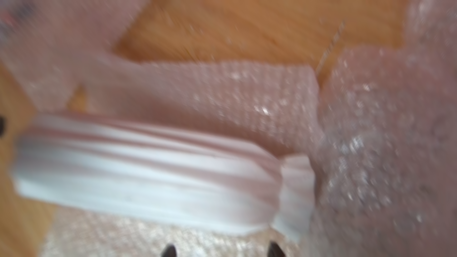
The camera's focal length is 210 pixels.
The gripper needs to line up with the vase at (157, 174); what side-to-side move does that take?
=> 0.053 metres to the left
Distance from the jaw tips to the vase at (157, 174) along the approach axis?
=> 0.069 metres
